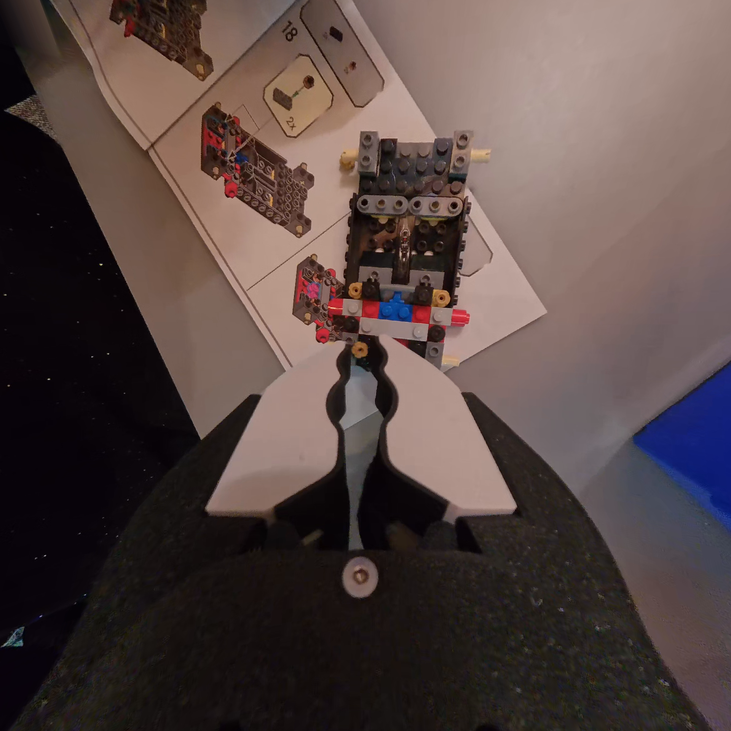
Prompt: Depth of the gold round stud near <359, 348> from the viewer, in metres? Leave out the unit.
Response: 0.148

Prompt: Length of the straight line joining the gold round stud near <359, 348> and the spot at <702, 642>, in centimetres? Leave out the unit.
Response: 22.2

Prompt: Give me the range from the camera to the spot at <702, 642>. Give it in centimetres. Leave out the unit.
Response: 15.1

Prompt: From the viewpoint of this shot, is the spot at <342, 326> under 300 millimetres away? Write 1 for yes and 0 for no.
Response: 1

